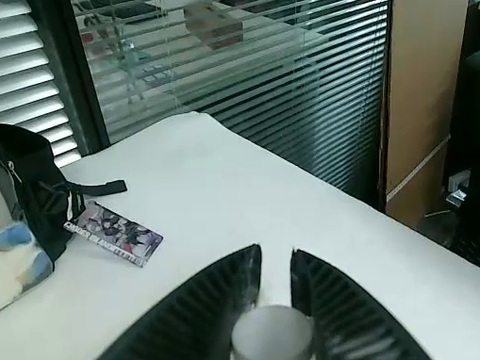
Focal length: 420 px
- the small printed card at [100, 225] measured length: 91 mm
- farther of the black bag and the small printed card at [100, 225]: The small printed card
